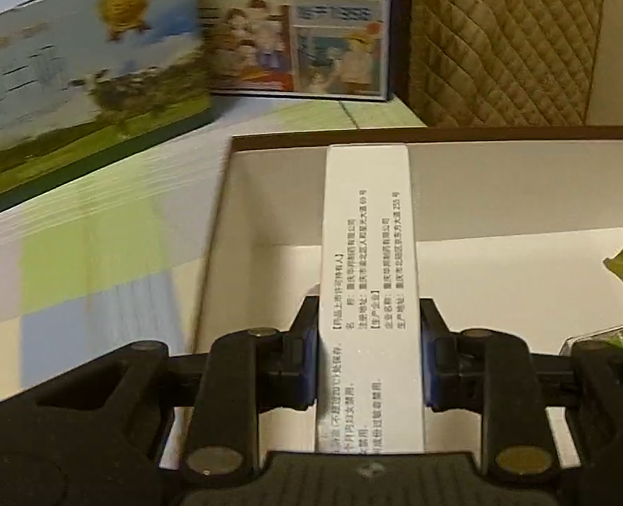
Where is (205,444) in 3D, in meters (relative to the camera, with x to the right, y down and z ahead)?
(-0.015, 0.027, 0.070)

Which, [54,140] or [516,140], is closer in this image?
[516,140]

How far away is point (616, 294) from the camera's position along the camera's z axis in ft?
1.277

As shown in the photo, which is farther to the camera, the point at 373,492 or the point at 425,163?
the point at 425,163

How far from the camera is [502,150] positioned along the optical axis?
0.366 m

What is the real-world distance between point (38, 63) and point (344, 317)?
1.407 ft

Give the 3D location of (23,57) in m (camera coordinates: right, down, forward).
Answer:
(-0.266, -0.165, 0.405)

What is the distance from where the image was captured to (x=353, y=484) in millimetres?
61

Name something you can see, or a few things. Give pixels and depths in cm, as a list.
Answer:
- open tray [535,173]: 38.1 cm
- checked cloth [31,297]: 42.6 cm
- long white carton [368,269]: 13.8 cm

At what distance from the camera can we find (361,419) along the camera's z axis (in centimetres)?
12.0

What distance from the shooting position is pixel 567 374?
0.301 feet

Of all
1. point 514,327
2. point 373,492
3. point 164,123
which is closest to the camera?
point 373,492

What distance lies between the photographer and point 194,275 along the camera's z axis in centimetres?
43.8

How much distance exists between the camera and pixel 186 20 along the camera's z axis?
471mm

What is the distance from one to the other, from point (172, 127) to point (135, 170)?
0.208 ft

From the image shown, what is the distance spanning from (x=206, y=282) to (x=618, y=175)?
1.086 feet

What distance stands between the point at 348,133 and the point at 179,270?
187 millimetres

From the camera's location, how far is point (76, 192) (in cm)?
51.0
